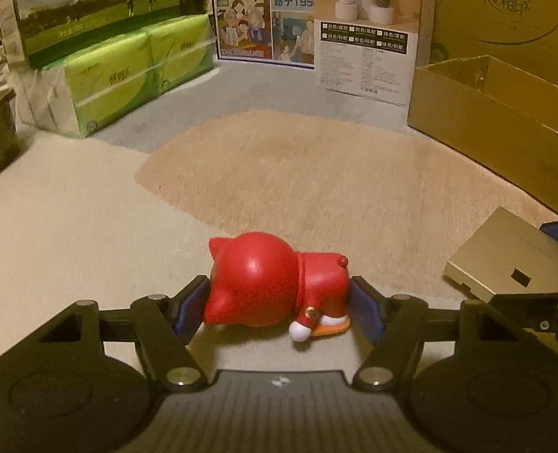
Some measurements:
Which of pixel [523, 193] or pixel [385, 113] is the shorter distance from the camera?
pixel [523, 193]
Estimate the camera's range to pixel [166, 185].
251 millimetres
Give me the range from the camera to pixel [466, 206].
220 millimetres
